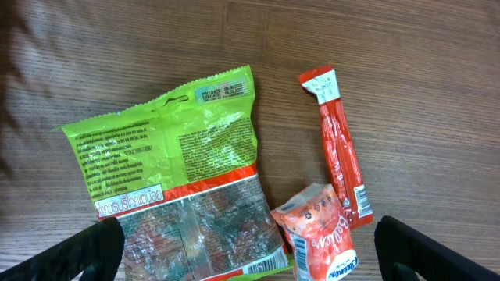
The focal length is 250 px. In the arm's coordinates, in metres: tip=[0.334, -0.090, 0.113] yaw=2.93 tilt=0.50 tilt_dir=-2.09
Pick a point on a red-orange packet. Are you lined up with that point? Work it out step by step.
Red-orange packet: at (318, 79)
Where the gripper would land: (228, 187)
Offset right in the picture ~ 0.077 m
Offset up in the picture ~ 0.089 m
Picture right, in the arm's axes = (cos(yaw), sin(yaw)) = (cos(2.93), sin(2.93)) = (-0.978, 0.210)
Picture up, in the arm's axes = (-sin(yaw), cos(yaw)) = (-0.210, -0.978)
Move = offset right * picture right + offset up * picture up = 0.077 * (-0.978, 0.210) + 0.089 * (-0.210, -0.978) = (-0.094, -0.071) m
New position = tip + move = (0.334, -0.090) + (-0.094, -0.071) = (0.240, -0.161) m
Distance to move = sqrt((-0.094)**2 + (-0.071)**2) = 0.118 m
Lined up (within 0.02 m)? 0.118 >= 0.02, so no
